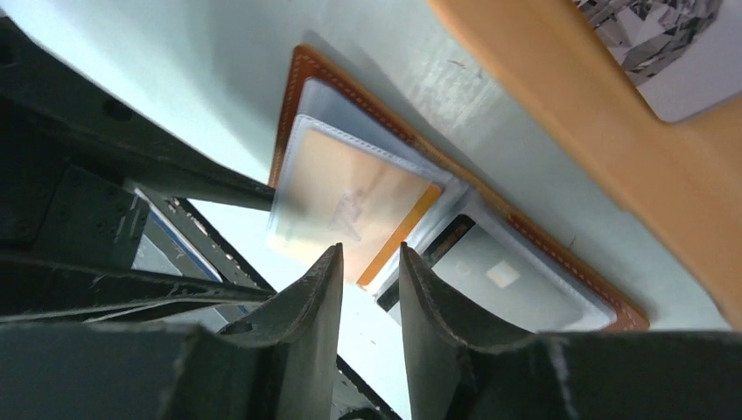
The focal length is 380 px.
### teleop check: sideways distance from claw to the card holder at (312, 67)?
0.022 m left.

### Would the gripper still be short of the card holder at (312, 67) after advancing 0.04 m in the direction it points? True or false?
True.

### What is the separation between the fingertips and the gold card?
About 0.022 m.

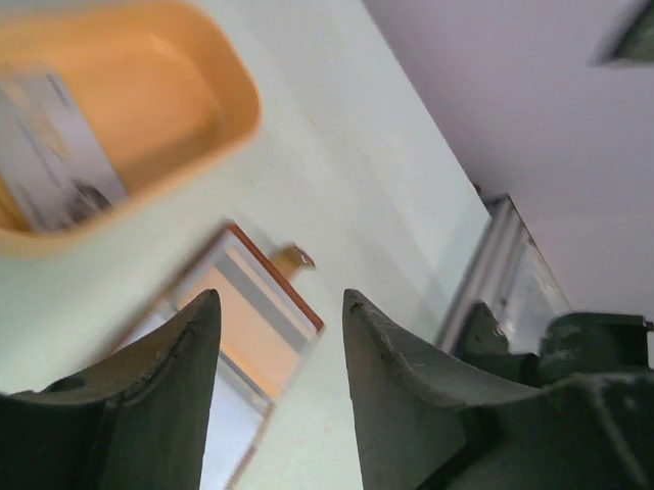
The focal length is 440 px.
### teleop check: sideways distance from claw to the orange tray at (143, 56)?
0.092 m left.

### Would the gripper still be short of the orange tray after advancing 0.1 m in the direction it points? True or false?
True.

